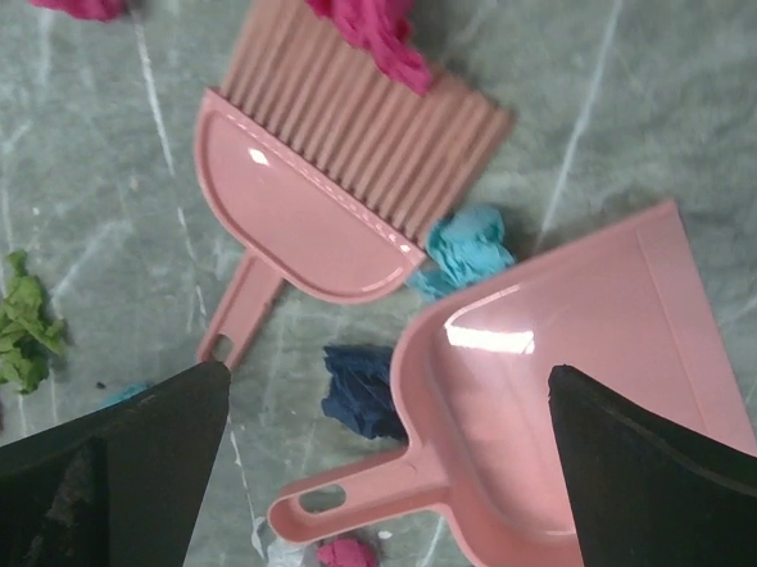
Query: Looking through the wrist camera, on which side of the gripper would you not find the pink dustpan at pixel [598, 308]: left or right?
Result: Left
Query: With x increasing rightward, is the step dx from the pink dustpan to the image centre positive?
Result: No
